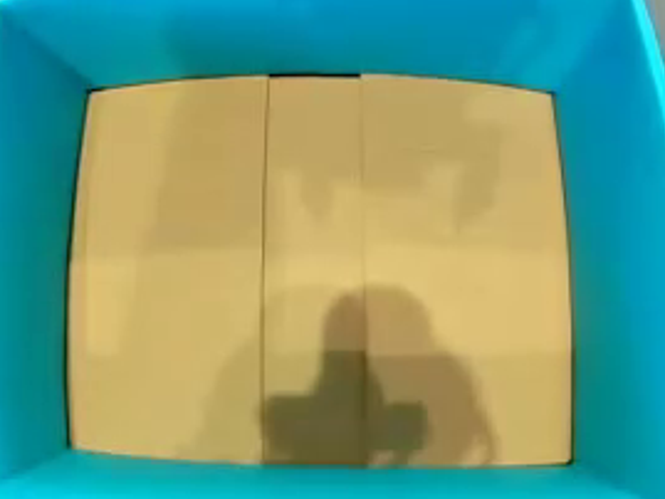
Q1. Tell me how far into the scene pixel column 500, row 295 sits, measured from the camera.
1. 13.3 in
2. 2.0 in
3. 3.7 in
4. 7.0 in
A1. 1. 13.3 in

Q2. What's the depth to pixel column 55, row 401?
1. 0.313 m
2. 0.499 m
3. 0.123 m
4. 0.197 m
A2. 1. 0.313 m

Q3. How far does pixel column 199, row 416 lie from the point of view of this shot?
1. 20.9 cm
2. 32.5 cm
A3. 2. 32.5 cm

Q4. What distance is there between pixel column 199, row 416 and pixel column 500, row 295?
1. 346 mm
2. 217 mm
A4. 2. 217 mm

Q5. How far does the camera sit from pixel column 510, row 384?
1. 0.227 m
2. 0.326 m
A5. 2. 0.326 m

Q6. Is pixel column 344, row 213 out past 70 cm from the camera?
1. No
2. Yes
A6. 1. No

